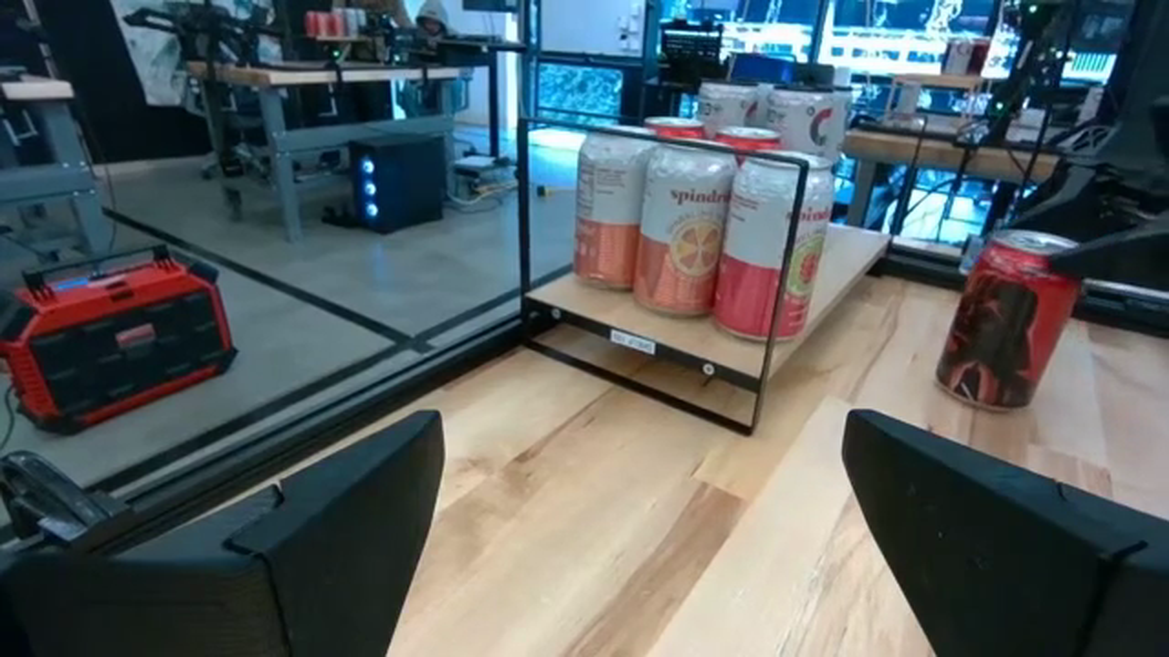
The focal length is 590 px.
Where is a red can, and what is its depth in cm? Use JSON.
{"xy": [1016, 303], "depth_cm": 39.3}
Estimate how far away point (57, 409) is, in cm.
152.7
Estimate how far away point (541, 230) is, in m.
3.05
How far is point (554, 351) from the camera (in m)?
0.47
